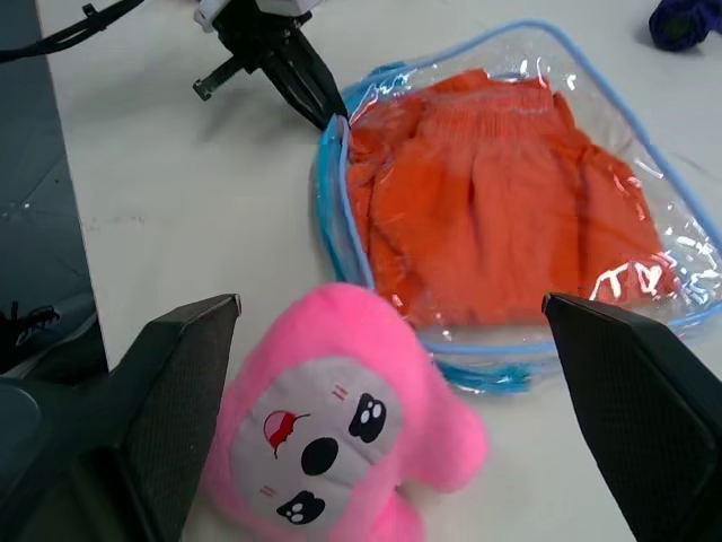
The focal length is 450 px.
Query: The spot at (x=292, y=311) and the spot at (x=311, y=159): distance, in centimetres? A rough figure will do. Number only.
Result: 18
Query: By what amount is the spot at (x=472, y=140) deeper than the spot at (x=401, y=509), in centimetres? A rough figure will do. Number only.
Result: 11
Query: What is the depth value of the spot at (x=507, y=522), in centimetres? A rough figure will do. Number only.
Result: 18
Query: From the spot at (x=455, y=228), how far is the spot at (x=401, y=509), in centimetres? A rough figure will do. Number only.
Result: 14
